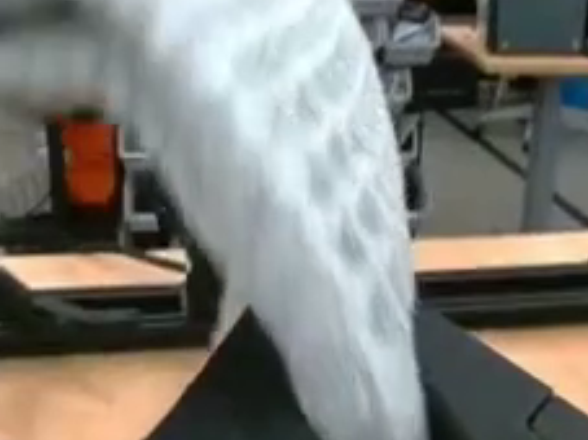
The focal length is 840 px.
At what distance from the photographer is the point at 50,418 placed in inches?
18.64

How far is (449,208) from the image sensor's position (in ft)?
9.22

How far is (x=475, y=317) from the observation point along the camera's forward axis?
1.904 feet

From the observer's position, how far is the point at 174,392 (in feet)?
1.64

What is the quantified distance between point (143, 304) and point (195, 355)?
0.07 m

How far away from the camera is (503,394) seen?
0.07 metres

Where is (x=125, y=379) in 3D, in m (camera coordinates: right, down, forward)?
(-0.103, 0.096, 0.512)

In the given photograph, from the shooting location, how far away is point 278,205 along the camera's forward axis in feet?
0.26

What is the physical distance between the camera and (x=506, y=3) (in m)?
2.17

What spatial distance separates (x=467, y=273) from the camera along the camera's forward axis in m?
0.64

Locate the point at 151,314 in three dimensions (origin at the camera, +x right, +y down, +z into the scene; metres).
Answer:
(-0.094, 0.062, 0.554)

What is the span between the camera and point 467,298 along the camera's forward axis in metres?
0.61

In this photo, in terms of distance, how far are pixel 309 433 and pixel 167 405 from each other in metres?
0.44

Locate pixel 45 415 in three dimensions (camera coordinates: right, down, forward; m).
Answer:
(-0.141, 0.110, 0.475)

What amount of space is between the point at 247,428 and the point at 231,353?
0.01 m
